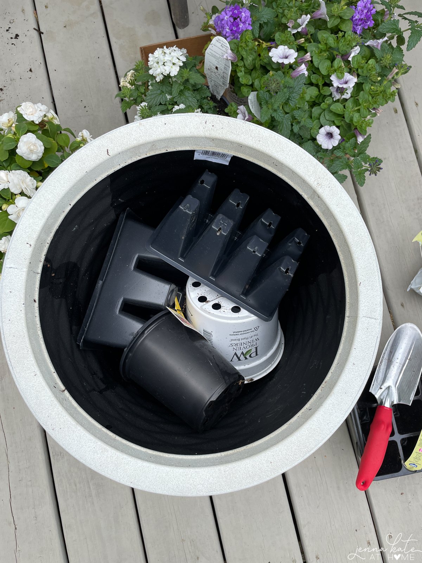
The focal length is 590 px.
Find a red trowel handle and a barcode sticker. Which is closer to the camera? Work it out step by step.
Red trowel handle: pixel (375, 447), depth ~ 97.3 cm
Barcode sticker: pixel (212, 156), depth ~ 83.4 cm
Depths: 83.4 < 97.3
Closer: barcode sticker
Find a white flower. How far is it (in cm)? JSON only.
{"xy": [166, 61], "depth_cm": 92.8}
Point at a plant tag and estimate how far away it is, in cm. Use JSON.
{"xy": [217, 66], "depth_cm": 96.1}
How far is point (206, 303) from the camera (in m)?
0.868
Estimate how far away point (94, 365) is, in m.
0.865
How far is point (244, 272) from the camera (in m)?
0.837
